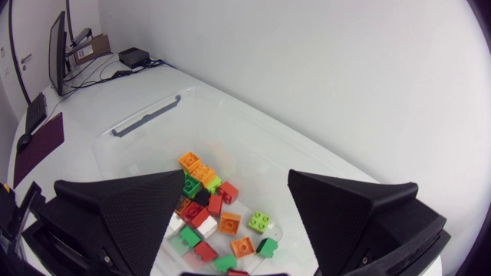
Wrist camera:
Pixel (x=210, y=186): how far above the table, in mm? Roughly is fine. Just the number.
33
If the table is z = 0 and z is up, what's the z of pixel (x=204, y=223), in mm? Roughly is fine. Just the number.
38
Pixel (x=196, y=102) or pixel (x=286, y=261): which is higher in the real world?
pixel (x=196, y=102)
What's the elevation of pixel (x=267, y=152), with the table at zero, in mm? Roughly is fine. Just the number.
147
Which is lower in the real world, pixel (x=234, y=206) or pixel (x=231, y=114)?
pixel (x=234, y=206)
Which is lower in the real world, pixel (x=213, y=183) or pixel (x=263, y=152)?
pixel (x=213, y=183)
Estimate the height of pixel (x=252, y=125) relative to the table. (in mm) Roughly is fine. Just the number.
171
